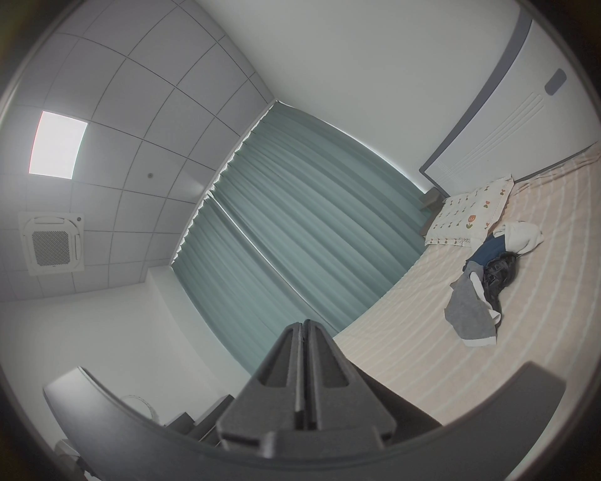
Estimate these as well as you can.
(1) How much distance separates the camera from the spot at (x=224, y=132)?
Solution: The camera is 175.6 cm from the spot at (x=224, y=132).
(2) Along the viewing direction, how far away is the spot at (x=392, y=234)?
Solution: 149.7 cm.
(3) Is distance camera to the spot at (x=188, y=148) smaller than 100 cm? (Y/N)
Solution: N.
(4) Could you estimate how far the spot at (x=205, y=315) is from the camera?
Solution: The spot at (x=205, y=315) sits about 228.5 cm away.
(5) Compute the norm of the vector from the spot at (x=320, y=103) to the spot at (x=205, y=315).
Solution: Somewhere around 329.0 cm.
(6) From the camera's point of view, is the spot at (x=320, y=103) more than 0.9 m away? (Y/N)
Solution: Y.
